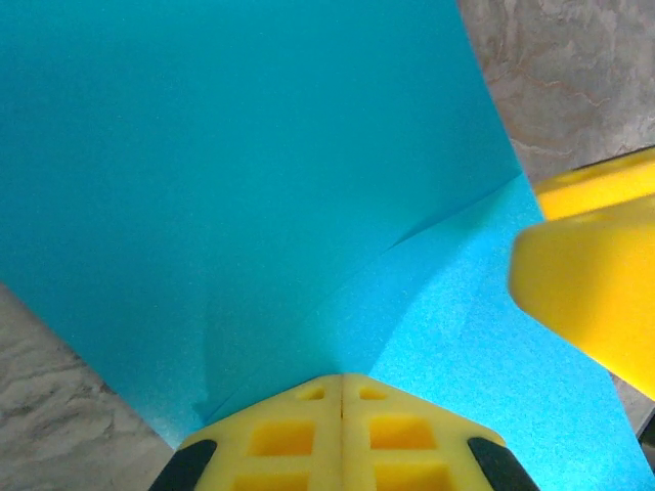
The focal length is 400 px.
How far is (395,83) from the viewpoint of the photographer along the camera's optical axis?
8.5cm

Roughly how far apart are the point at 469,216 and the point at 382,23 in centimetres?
4.9

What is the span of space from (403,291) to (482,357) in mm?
36

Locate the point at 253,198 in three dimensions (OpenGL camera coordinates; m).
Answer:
(-0.014, 0.008, -0.071)

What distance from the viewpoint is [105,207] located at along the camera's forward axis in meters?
0.058

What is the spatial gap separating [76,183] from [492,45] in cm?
10.1

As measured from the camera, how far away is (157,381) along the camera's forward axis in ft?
0.221

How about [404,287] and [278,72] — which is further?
[404,287]

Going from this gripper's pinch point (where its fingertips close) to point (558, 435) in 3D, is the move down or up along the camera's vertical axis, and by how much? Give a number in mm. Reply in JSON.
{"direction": "down", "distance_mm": 28}

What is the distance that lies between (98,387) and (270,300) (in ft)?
0.103

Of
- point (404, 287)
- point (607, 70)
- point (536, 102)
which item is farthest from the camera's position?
point (607, 70)

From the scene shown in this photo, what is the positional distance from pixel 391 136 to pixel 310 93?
2.2 cm

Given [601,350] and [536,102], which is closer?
[601,350]

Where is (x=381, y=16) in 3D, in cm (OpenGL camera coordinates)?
(1.0, 4.6, -8.0)

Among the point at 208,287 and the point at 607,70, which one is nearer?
the point at 208,287

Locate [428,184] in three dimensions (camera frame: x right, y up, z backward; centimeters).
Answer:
(2.2, 1.4, -9.4)

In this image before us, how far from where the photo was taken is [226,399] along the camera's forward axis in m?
0.075

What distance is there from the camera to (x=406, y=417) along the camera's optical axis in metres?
0.071

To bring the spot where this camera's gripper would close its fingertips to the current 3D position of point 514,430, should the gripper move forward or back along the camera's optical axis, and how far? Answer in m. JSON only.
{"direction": "forward", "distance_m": 0.028}

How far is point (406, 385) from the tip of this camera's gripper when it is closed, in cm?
1.9

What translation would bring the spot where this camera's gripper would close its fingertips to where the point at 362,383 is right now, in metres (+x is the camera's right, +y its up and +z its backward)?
(0.005, 0.006, 0.009)

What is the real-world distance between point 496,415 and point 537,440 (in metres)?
0.024

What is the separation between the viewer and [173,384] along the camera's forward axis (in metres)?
0.069

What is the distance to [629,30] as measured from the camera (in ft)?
0.483

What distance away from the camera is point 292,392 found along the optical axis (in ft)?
0.264

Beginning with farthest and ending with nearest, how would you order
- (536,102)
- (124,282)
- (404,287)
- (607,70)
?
1. (607,70)
2. (536,102)
3. (404,287)
4. (124,282)

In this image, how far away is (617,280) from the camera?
0.204 feet
